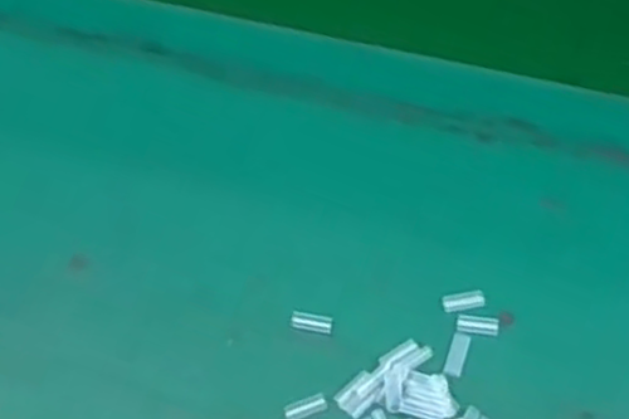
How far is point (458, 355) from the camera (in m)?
0.43
